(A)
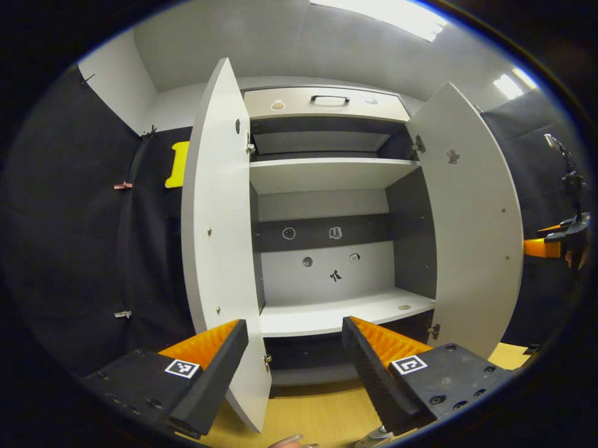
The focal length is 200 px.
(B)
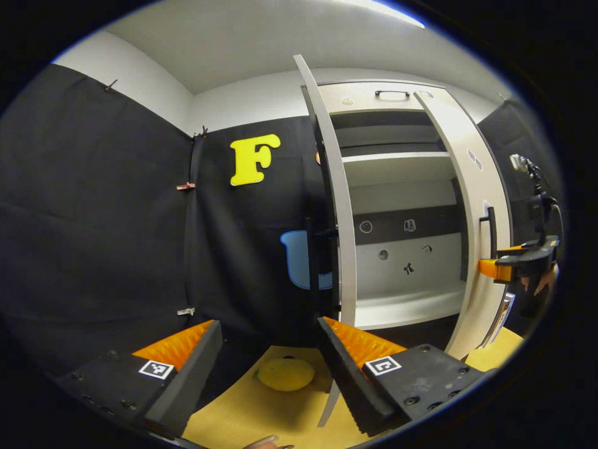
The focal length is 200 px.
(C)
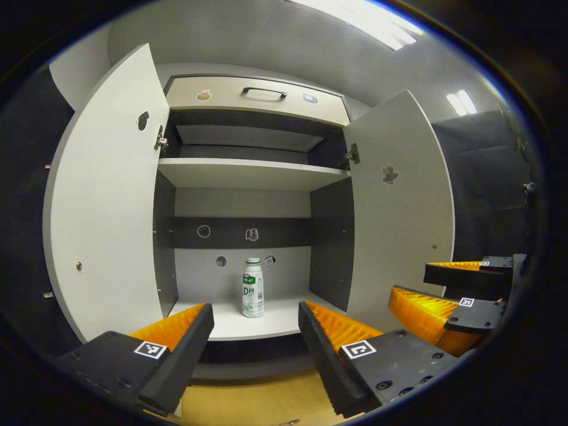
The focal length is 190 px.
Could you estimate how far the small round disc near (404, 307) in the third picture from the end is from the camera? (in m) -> 0.456 m or so.
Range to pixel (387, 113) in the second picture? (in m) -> 0.457 m.
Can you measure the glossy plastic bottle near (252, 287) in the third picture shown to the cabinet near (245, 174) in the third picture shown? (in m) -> The distance is about 0.345 m.
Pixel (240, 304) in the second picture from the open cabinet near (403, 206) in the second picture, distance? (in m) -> Best guess: 0.879 m.
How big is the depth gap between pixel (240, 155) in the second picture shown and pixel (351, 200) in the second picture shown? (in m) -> Approximately 0.249 m.
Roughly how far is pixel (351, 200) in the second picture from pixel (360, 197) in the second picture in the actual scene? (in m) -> roughly 0.035 m
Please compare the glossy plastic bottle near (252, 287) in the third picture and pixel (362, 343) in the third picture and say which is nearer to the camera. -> Pretty sure it's pixel (362, 343) in the third picture.
